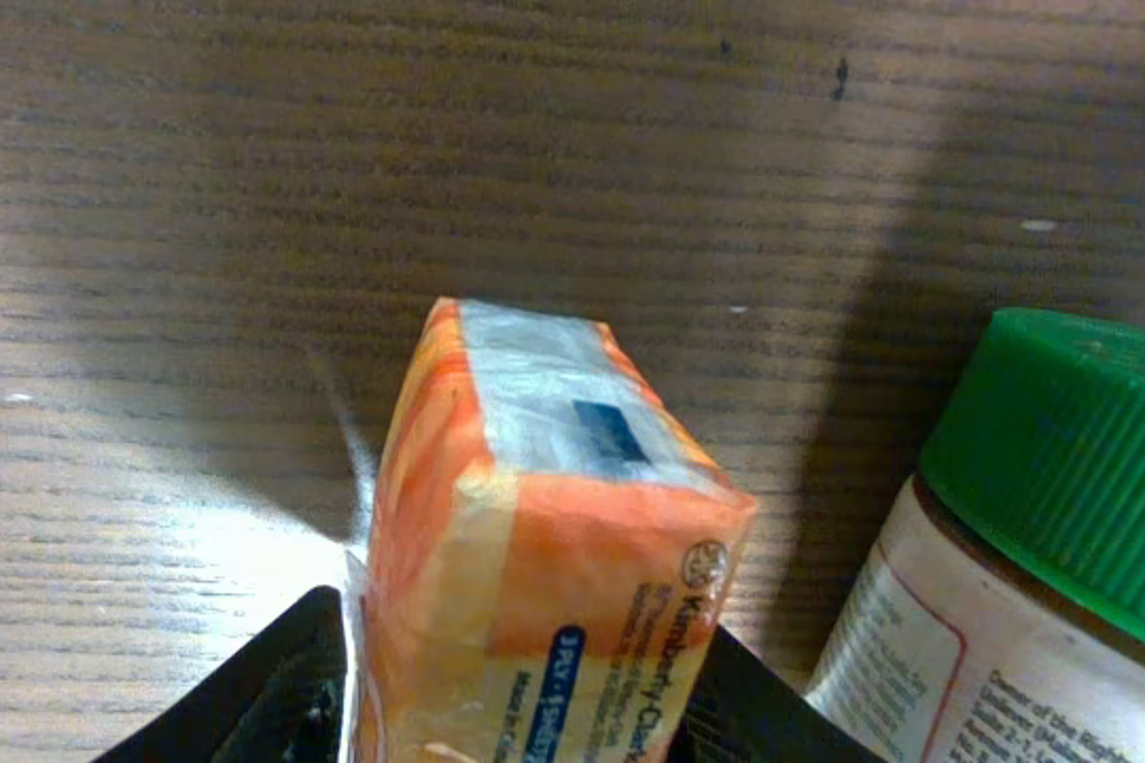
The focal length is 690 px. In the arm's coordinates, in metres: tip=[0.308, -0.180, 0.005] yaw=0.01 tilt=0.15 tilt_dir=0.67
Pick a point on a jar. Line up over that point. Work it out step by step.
Jar: at (989, 664)
Where the gripper would land: (470, 556)
Error right in the image ≈ 0.052 m
Error up in the image ≈ 0.010 m (measured parallel to the ground, though from here the point appears below the landing spot)
Image right, in the arm's axes = (cos(yaw), sin(yaw)) = (cos(0.01), sin(0.01)) = (1.000, 0.010)
Image up, in the arm's axes = (-sin(yaw), cos(yaw)) = (-0.010, 1.000)
Move = error right · image right + error up · image up = 0.052 · (1.000, 0.010) + 0.010 · (-0.010, 1.000) = (0.052, 0.011) m
Goal = tip + move = (0.308, -0.180) + (0.052, 0.011) = (0.360, -0.169) m
Length of the move = √(0.052² + 0.011²) = 0.053 m
Lined up already (within 0.02 m)? 0.053 ≥ 0.02, so no
